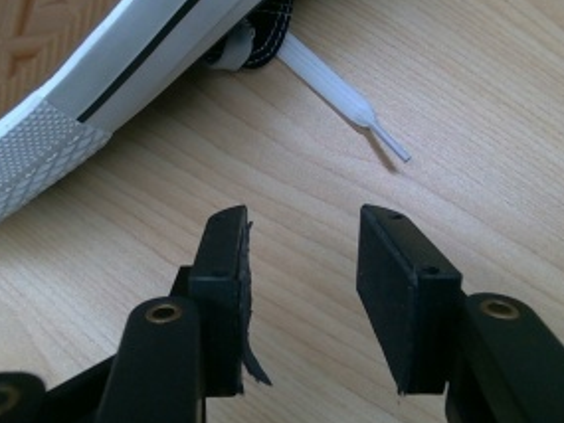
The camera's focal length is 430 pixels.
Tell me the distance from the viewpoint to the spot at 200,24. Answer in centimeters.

Roughly 11.0 centimeters.

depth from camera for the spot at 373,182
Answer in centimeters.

Roughly 16.2 centimeters.

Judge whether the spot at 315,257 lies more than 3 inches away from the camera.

Yep.

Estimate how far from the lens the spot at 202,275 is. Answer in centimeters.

Roughly 7.3 centimeters.

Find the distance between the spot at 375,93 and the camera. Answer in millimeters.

Roughly 168 millimeters.

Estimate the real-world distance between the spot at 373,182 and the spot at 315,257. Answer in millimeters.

Roughly 36 millimeters.

